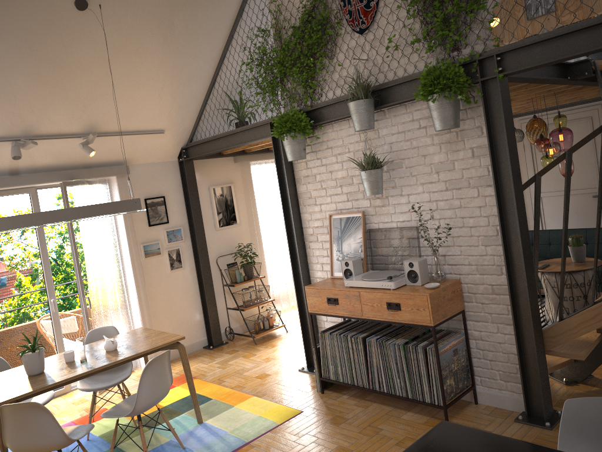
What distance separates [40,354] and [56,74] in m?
2.43

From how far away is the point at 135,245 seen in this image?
19.7 ft

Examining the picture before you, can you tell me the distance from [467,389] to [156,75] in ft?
13.4

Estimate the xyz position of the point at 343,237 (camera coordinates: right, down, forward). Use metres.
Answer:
(0.38, 0.30, 4.66)

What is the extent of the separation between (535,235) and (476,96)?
105cm

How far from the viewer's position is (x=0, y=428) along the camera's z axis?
3.35 metres

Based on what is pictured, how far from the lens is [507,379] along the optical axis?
12.4 feet

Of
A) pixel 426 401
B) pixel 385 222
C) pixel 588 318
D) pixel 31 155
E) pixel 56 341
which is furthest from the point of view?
pixel 56 341

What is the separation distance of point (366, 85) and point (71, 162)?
10.7 ft

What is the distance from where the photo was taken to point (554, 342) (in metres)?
3.61

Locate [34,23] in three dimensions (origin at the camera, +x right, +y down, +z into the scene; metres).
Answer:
(-2.16, -1.46, 4.23)

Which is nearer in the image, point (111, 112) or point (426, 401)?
point (426, 401)

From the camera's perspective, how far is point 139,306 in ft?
19.7

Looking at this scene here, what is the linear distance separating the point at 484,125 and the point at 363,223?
1329mm

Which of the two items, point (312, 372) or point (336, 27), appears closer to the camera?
point (336, 27)

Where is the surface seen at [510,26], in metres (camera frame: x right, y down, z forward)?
(3.23, -2.73, 8.02)

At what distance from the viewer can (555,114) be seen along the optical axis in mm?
7741

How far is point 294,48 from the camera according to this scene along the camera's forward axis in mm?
4814

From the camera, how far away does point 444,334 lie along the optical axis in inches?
156

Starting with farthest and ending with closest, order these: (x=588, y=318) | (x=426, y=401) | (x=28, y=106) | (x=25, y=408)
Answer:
(x=28, y=106)
(x=426, y=401)
(x=588, y=318)
(x=25, y=408)

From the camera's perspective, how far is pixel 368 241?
449cm

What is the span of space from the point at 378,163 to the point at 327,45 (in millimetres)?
1203

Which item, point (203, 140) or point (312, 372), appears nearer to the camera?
point (312, 372)
